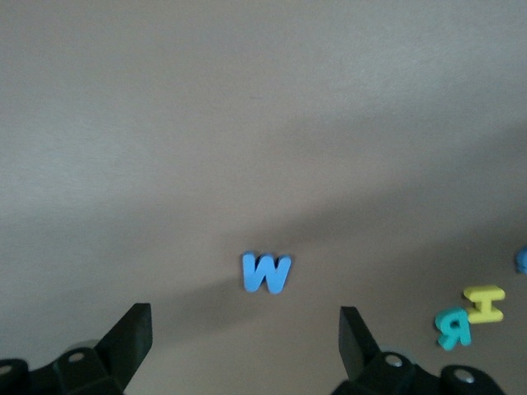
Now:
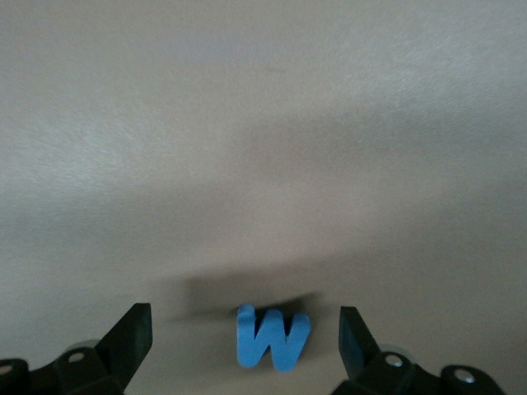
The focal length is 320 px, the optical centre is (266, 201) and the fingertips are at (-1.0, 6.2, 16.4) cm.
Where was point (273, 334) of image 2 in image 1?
[267, 268]
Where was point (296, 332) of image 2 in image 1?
[282, 266]
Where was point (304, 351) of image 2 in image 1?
[288, 277]
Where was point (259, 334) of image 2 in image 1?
[257, 269]
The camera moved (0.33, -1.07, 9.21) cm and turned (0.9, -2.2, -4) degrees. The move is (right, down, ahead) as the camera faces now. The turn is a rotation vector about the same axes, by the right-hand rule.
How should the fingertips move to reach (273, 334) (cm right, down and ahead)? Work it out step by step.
Match in image 1: (267, 268)
Lens distortion: small
Corrected for the turn = (267, 268) rotated by (-0.9, 2.2, 4) degrees = (274, 274)
Shift in y = 274 − 334 = -60 px
Pixels from centre = 274 − 201 = 73 px
Depth = (focal length × move down − pixels from centre × move ahead) ÷ shift = (320 × (-1.07) − 73 × 9.21) ÷ (-60) = (-342.4 − 672.33) ÷ (-60) = -1014.73 ÷ (-60) = 16.9 cm
Right of the camera = (x − centre x) × depth ÷ focal length = (273 − 266) × 16.9 ÷ 320 = 0.4 cm
Down from the camera = (y − centre y) × depth ÷ focal length = (334 − 201) × 16.9 ÷ 320 = 7.0 cm
Offset = (right, down, depth) − fingertips = (0.4, 7.0, 16.9) − (-1.0, 6.2, 16.4) = (1.4, 0.8, 0.5) cm
Would the fingertips close on that exact spot? yes
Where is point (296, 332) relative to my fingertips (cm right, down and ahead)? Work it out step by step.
Match in image 1: (282, 266)
Lens distortion: small
Corrected for the turn = (282, 266) rotated by (-0.9, 2.2, 4) degrees = (290, 273)
Shift in y = 273 − 332 = -59 px
Pixels from centre = 273 − 201 = 72 px
Depth = (focal length × move down − pixels from centre × move ahead) ÷ shift = (320 × (-1.07) − 72 × 9.21) ÷ (-59) = (-342.4 − 663.12) ÷ (-59) = -1005.52 ÷ (-59) = 17.0 cm
Right of the camera = (x − centre x) × depth ÷ focal length = (296 − 266) × 17.0 ÷ 320 = 1.6 cm
Down from the camera = (y − centre y) × depth ÷ focal length = (332 − 201) × 17.0 ÷ 320 = 7.0 cm
Offset = (right, down, depth) − fingertips = (1.6, 7.0, 17.0) − (-1.0, 6.2, 16.4) = (2.6, 0.8, 0.6) cm
Would the fingertips close on that exact spot? maybe
